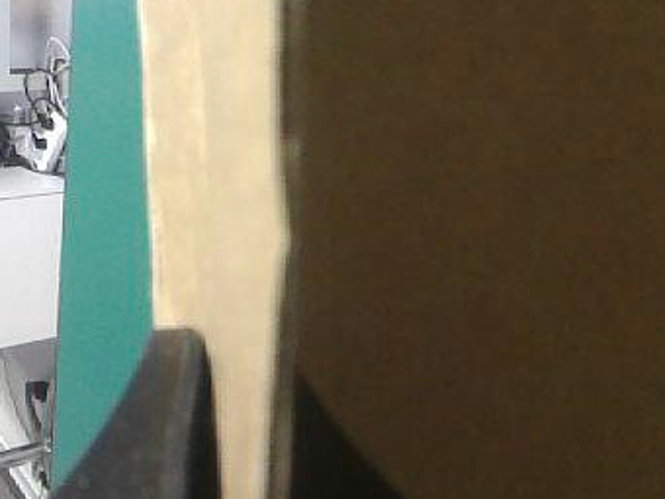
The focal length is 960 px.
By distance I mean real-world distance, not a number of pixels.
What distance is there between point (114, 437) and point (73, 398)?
0.553m

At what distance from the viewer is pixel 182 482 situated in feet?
0.275

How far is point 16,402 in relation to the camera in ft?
9.422

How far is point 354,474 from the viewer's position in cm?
8.6

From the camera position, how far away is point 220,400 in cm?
10.3

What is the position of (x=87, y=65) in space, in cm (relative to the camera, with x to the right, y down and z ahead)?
(-13.7, -10.3, 52.5)

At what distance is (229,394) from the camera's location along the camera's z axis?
0.106 meters

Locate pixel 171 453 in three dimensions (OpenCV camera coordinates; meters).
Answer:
(-0.014, 0.018, 0.088)

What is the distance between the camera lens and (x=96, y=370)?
1.905 ft

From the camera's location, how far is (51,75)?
2393 millimetres

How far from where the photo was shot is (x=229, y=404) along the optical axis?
101 millimetres

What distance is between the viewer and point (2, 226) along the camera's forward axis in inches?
90.04

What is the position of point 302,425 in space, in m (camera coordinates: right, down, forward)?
(-0.003, 0.016, 0.094)
